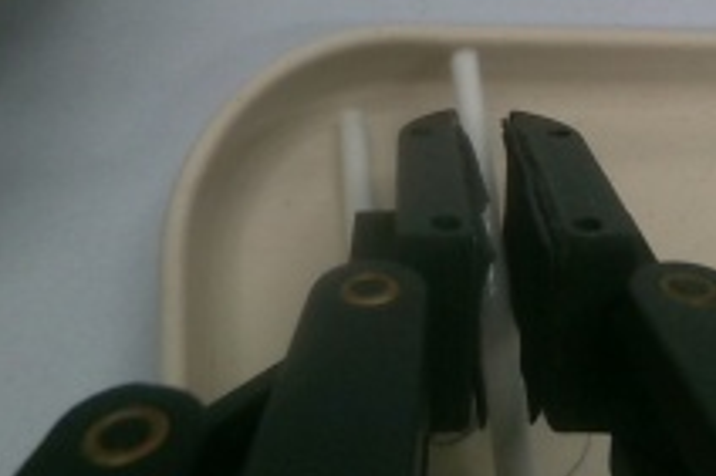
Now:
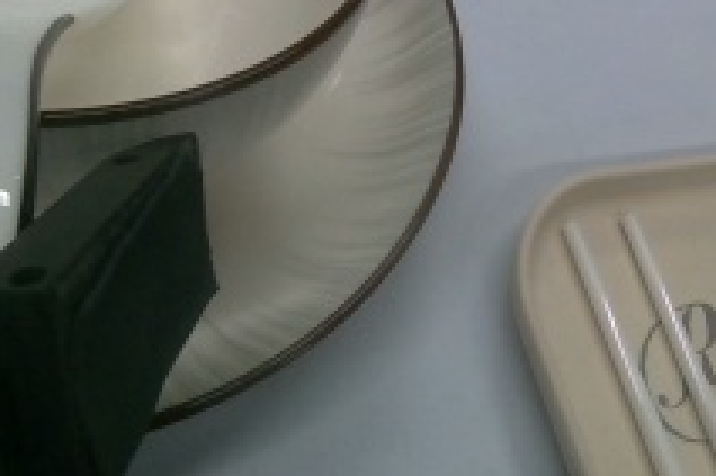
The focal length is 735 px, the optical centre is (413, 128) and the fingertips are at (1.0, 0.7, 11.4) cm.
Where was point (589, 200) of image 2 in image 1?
[395, 82]
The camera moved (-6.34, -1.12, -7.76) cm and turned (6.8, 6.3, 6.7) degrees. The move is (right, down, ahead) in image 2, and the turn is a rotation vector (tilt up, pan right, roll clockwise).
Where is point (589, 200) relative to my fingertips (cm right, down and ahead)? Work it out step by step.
In image 1: (395, 82)
Lens distortion: small
Corrected for the turn = (395, 82) rotated by (-6.8, -6.3, -6.7) degrees = (314, 176)
Disparity in x = 314 - 589 = -275 px
Pixels from centre = 314 - 413 = -99 px
Depth = (focal length * move right - pixels from centre * move ahead) / disparity = (735 * (-6.34) - (-99) * (-7.76)) / (-275) = (-4659.9 - 768.24) / (-275) = -5428.14 / (-275) = 19.7 cm
Right of the camera = (x - centre x) * depth / focal length = (589 - 413) * 19.7 / 735 = 4.7 cm
Down from the camera = (y - centre y) * depth / focal length = (200 - 128) * 19.7 / 735 = 1.9 cm
Offset = (right, down, depth) - fingertips = (4.7, 1.9, 19.7) - (1.0, 0.7, 11.4) = (3.7, 1.2, 8.3) cm
Between the fingers? no
